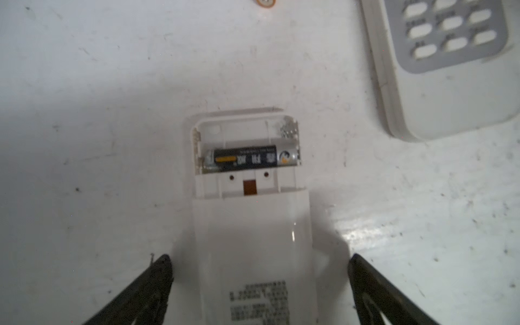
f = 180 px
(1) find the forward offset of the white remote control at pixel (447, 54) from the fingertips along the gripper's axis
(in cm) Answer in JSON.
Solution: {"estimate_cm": 2.5}
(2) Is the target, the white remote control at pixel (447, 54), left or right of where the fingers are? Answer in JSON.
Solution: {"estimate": "right"}
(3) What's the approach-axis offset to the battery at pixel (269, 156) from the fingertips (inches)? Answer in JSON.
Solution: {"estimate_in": 0.6}
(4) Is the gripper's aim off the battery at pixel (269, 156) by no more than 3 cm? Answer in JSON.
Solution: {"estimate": false}
